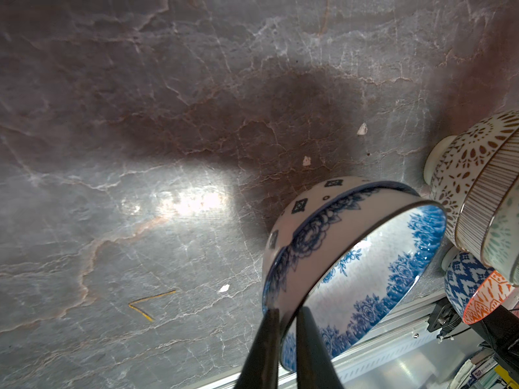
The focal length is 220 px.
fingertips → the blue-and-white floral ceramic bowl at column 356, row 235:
5 cm.
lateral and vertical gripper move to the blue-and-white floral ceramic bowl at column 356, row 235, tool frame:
Right: 3 cm, then up: 4 cm.
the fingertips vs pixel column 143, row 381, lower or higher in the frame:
Higher.
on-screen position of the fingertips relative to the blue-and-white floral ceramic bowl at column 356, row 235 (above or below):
Below.
